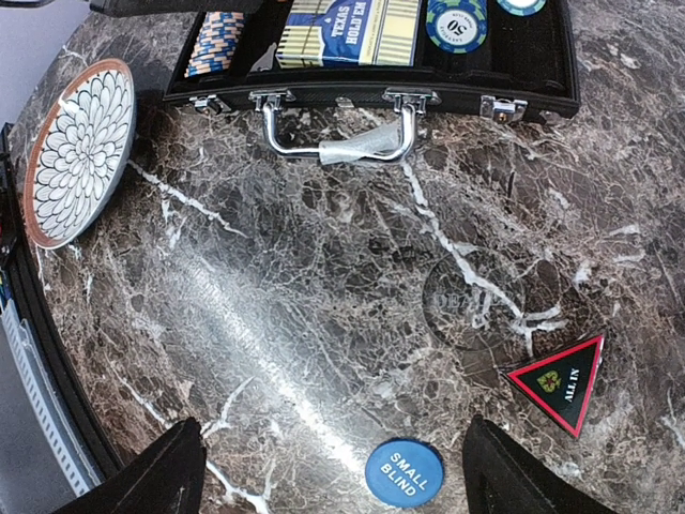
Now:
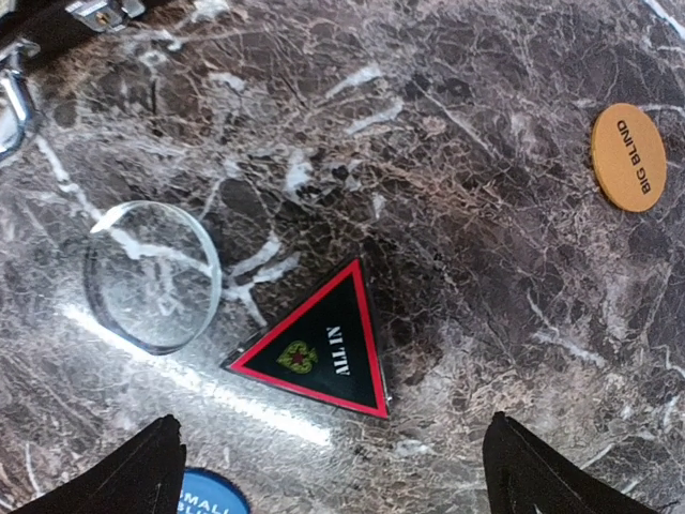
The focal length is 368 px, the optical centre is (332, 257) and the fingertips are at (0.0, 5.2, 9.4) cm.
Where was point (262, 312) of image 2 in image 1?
[533, 347]
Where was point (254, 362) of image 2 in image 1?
[524, 376]
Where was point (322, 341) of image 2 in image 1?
[566, 375]
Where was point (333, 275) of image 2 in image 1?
[585, 341]
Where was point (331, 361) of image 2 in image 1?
[565, 390]
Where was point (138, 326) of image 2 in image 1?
[449, 327]
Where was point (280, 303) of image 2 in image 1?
[546, 346]
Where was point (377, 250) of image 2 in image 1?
[606, 334]
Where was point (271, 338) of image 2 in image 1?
[540, 365]
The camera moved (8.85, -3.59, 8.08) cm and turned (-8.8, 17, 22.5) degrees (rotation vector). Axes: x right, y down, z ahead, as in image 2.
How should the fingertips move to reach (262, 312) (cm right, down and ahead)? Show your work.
Same point in image 1: (533, 347)
Lens distortion: too large to triangulate
Depth ≈ 13.5 cm
Right of the camera = (x - centre x) * depth / focal length = (262 - 332) * 13.5 / 368 = -2.6 cm
Down from the camera = (y - centre y) * depth / focal length = (312 - 257) * 13.5 / 368 = 2.0 cm
Offset = (right, down, depth) - fingertips = (-2.6, 2.0, 13.5) - (0.0, 5.2, 9.4) = (-2.6, -3.2, 4.1) cm
Between the fingers? no
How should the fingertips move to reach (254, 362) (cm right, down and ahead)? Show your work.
Same point in image 1: (524, 376)
Lens distortion: too large to triangulate
Depth ≈ 12.6 cm
Right of the camera ≈ -2.8 cm
Down from the camera ≈ 3.7 cm
Offset = (right, down, depth) - fingertips = (-2.8, 3.7, 12.6) - (0.0, 5.2, 9.4) = (-2.8, -1.5, 3.2) cm
Between the fingers? no
